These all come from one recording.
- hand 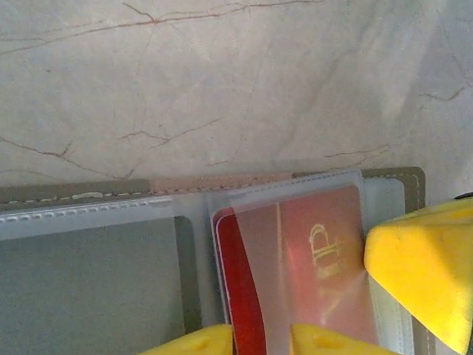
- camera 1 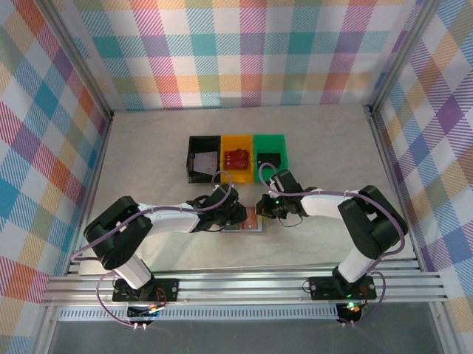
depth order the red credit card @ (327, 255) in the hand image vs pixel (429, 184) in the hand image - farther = Pixel (429, 184) in the hand image
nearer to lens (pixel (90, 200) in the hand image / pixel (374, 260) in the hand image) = Pixel (90, 200) in the hand image
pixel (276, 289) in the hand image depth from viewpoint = 103 mm
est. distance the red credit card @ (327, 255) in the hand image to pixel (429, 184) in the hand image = 65 mm
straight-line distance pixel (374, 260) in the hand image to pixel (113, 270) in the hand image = 77 mm
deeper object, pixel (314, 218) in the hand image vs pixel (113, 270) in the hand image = Pixel (314, 218) in the hand image
